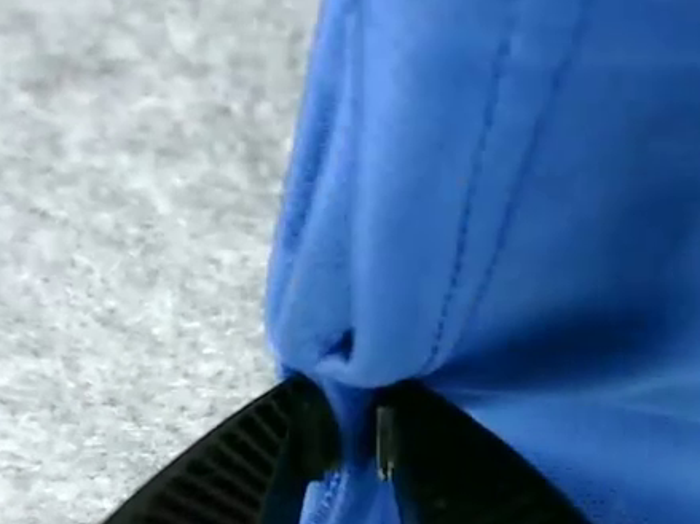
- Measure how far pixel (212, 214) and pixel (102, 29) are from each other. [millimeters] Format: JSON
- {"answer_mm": 23}
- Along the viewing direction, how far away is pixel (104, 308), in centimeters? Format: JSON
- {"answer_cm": 9.5}
